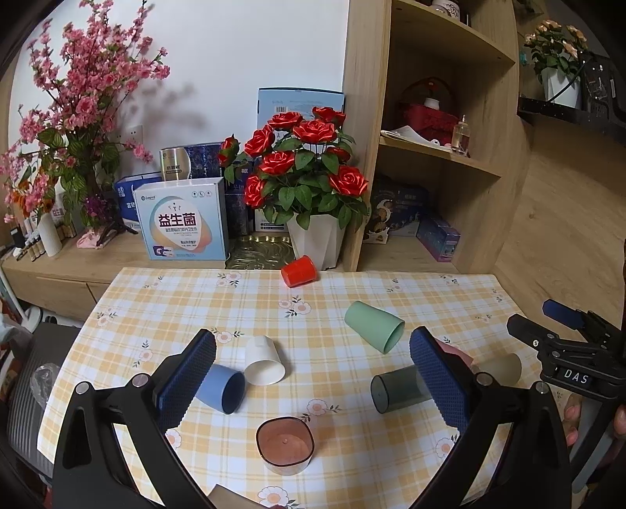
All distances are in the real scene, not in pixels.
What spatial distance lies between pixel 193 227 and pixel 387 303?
1.789 ft

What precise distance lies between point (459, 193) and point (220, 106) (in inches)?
34.72

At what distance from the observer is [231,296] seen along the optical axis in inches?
20.30

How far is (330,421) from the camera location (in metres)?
0.30

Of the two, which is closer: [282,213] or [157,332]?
[157,332]

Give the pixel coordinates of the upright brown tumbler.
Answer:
(285, 445)

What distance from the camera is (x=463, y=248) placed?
2.285ft

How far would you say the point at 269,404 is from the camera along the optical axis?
1.038ft

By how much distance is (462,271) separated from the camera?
0.70 meters

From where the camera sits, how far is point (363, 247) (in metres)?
0.79

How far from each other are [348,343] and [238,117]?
0.77 meters

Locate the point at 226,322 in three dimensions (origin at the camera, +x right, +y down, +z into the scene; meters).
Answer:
(-0.169, 0.125, 0.448)

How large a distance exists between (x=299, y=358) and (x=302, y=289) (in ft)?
0.62

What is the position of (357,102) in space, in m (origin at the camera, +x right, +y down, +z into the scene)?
(0.118, -0.401, 0.511)

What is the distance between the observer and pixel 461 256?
0.71 metres

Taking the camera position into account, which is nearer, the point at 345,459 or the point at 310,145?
the point at 345,459

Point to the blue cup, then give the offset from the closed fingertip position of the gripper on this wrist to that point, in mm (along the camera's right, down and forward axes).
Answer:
(221, 388), offset (-117, 132, 134)

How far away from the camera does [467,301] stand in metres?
0.55

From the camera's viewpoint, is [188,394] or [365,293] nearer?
[188,394]

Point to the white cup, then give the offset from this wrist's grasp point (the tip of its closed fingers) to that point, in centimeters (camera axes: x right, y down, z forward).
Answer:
(265, 359), offset (-6.6, 10.8, 19.0)
